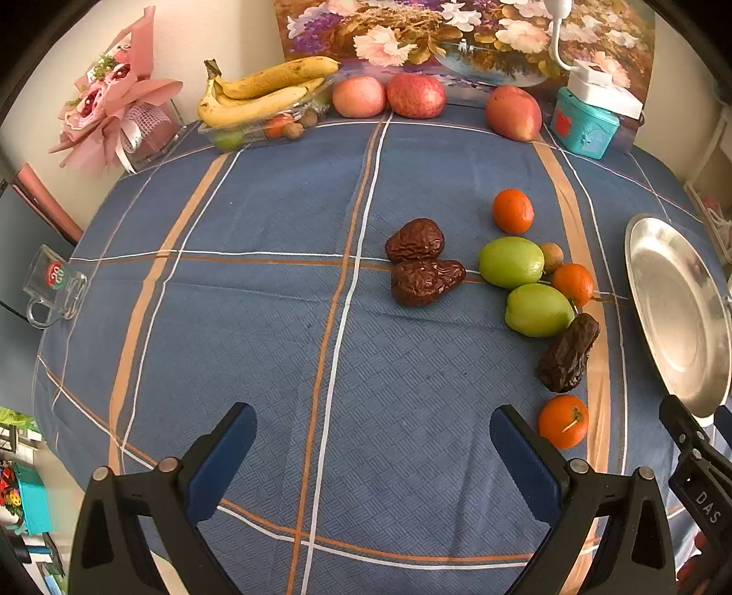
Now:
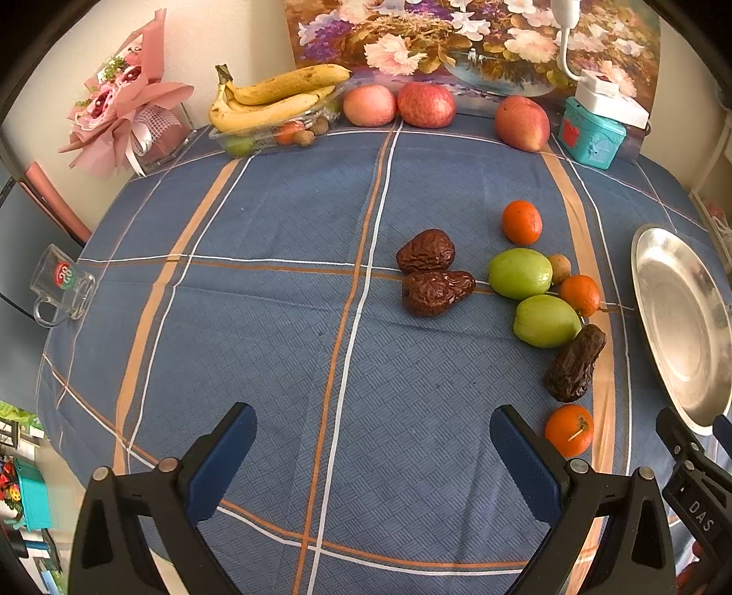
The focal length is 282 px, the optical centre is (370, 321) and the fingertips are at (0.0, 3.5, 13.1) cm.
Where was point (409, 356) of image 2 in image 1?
[399, 347]
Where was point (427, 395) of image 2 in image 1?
[418, 386]
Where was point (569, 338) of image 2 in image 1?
[562, 327]
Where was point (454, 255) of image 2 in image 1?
[444, 244]
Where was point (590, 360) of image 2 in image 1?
[584, 349]
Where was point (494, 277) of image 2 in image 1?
[484, 266]
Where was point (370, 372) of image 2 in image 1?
[360, 364]
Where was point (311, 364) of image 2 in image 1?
[300, 357]
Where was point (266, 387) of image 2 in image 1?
[256, 381]
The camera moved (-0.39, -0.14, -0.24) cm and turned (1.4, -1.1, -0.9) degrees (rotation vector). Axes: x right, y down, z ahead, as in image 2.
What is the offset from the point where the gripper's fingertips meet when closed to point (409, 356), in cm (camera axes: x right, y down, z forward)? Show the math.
Match in image 1: (399, 347)
Lens distortion: small
With the camera's turn undone = (399, 347) rotated by (-1.4, 1.1, 0.9) degrees = (404, 355)
Parallax in x = 404 - 409 = -5 px, too small to triangulate
Estimated depth ≈ 19.0 cm
Right of the camera = (x - centre x) · depth / focal length = (409 - 370) · 19.0 / 282 = 2.6 cm
Down from the camera = (y - centre y) · depth / focal length = (356 - 321) · 19.0 / 282 = 2.4 cm
From the fingertips = (right, down, depth) - fingertips = (2.6, 2.4, 19.0) - (0.0, 3.5, 13.1) = (2.6, -1.1, 5.9) cm
If I closed now, would that point be between the fingertips? no
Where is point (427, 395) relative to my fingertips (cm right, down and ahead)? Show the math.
Match in image 1: (418, 386)
Lens distortion: small
With the camera's turn undone = (418, 386) rotated by (-1.4, 1.1, 0.9) degrees = (423, 394)
Parallax in x = 423 - 427 = -4 px, too small to triangulate
Estimated depth ≈ 17.8 cm
Right of the camera ≈ 3.8 cm
Down from the camera ≈ 4.9 cm
From the fingertips = (right, down, depth) - fingertips = (3.8, 4.9, 17.8) - (0.0, 3.5, 13.1) = (3.8, 1.4, 4.7) cm
If I closed now, would that point be between the fingertips? no
